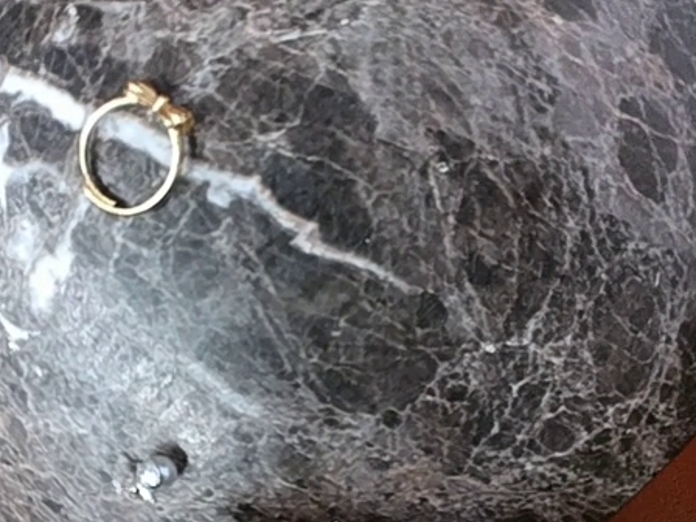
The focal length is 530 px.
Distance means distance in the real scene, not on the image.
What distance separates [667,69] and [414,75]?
53 mm

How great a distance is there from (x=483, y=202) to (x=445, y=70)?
0.080 ft

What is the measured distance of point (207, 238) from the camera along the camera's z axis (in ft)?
0.303

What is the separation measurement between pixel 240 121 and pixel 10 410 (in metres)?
0.078

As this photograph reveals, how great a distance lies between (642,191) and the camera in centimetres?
9.2

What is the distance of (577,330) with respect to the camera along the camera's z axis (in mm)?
93

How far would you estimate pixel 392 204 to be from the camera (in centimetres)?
9.2

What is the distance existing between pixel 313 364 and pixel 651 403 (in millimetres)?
69

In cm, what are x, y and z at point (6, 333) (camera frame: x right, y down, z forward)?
(-7.0, 1.5, 9.4)

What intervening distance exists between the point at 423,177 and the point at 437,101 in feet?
0.046

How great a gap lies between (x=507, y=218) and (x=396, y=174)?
0.021 meters

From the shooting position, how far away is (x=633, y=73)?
9.0cm

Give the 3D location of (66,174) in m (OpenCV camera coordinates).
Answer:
(-0.054, -0.017, 0.092)

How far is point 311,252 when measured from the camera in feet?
0.304

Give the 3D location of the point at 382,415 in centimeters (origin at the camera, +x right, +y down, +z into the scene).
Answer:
(0.7, 2.8, 9.4)

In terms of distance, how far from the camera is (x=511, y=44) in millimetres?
90

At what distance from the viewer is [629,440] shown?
0.094 m

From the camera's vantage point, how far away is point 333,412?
0.308ft
